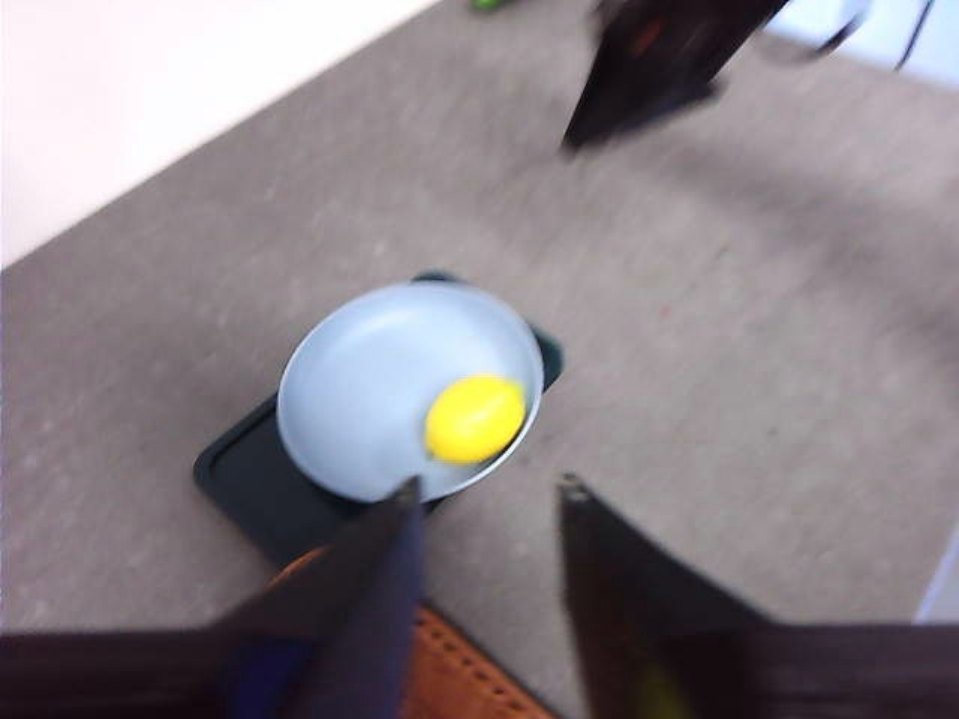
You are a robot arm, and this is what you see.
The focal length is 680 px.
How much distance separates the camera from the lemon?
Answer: 475 millimeters
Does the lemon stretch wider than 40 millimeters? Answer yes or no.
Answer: yes
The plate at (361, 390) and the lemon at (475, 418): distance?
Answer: 127 millimeters
